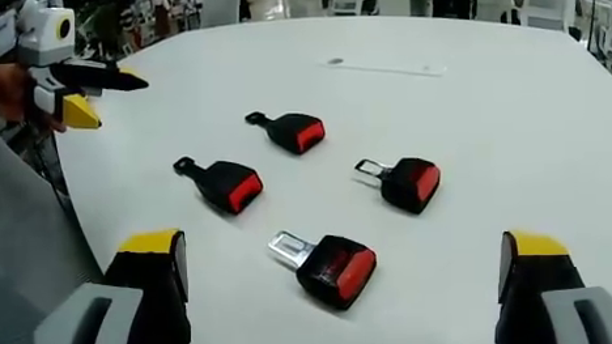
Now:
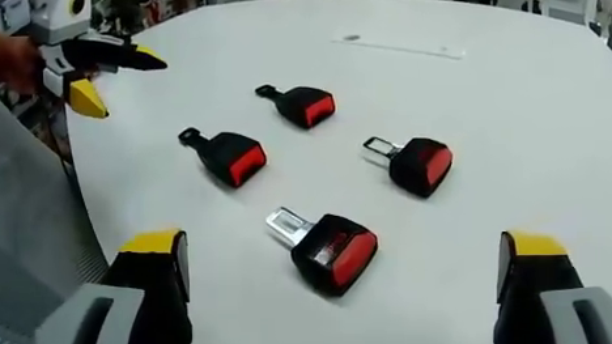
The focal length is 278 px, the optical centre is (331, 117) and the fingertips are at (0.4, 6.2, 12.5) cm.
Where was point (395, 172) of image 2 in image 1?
[387, 191]
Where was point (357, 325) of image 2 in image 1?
[360, 337]
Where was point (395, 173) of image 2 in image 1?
[387, 192]
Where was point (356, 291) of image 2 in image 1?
[359, 305]
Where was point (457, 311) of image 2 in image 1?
[453, 320]
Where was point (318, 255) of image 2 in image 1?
[322, 273]
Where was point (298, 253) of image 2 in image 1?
[303, 273]
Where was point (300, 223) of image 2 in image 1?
[301, 245]
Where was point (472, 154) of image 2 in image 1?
[460, 170]
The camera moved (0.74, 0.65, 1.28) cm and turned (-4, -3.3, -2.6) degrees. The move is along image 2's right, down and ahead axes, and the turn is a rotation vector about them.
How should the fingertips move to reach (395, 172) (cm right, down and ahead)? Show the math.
Same point in image 1: (387, 191)
Lens distortion: small
With the camera's turn undone = (387, 191) rotated by (4, 3.3, 2.6) degrees = (400, 174)
Parallax in x = 400 - 395 = 5 px, too small to triangulate
Depth by eye: about 24.3 cm
Right of the camera: about 5.8 cm
Down from the camera: about 5.0 cm
Offset = (right, down, depth) - fingertips = (5.8, 5.0, 24.3) - (0.4, 6.2, 12.5) = (5.4, -1.2, 11.8) cm
Is that point where the fingertips would close? no
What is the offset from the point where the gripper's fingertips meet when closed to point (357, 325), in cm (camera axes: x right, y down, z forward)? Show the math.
Same point in image 1: (360, 337)
Lens distortion: too large to triangulate
Depth by eye: about 14.3 cm
Right of the camera: about 1.7 cm
Down from the camera: about 13.6 cm
Offset = (right, down, depth) - fingertips = (1.7, 13.6, 14.3) - (0.4, 6.2, 12.5) = (1.3, 7.4, 1.8) cm
Is that point where the fingertips would close? no
